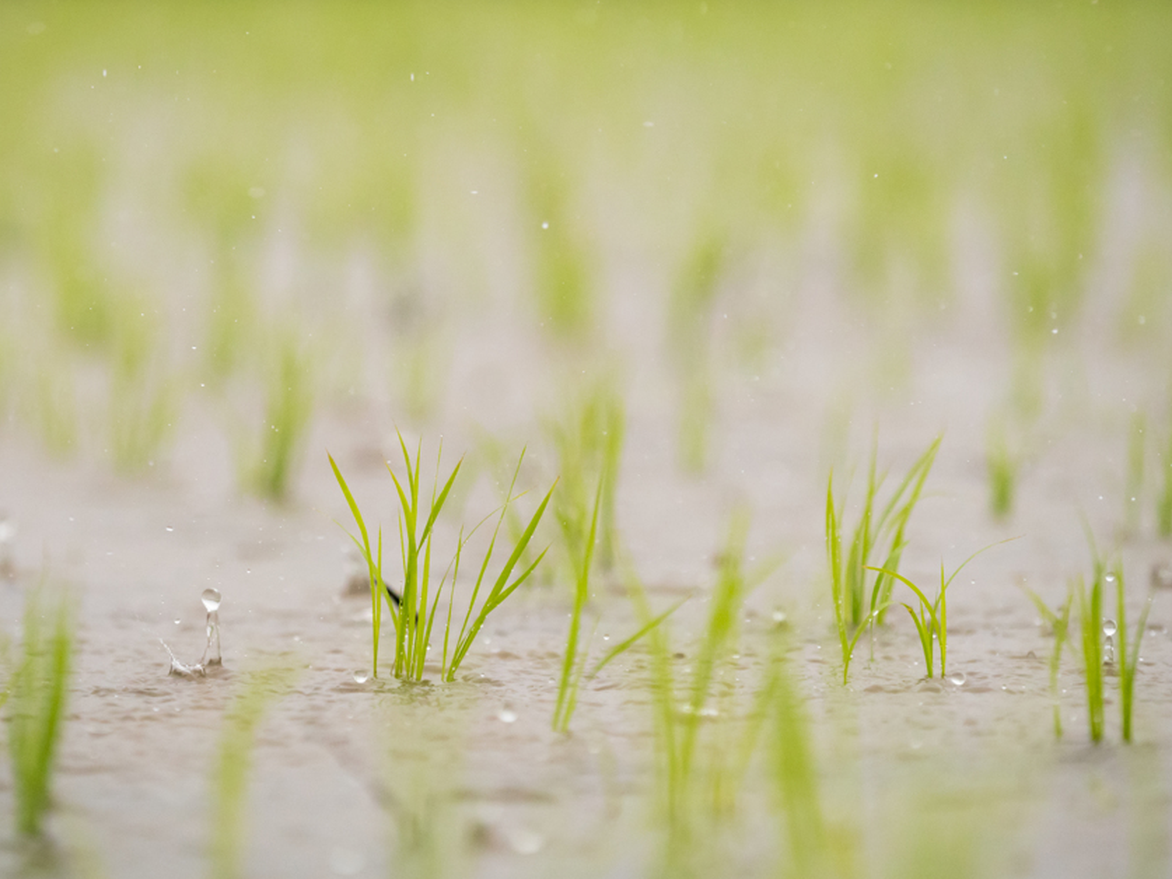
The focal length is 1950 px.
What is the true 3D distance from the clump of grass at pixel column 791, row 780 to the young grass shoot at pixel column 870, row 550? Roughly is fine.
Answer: Just about 0.23 m.
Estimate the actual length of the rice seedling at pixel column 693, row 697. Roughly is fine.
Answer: I make the rice seedling at pixel column 693, row 697 about 0.10 m.
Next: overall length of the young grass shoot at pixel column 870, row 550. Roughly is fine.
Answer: I'd put the young grass shoot at pixel column 870, row 550 at 0.10 m.
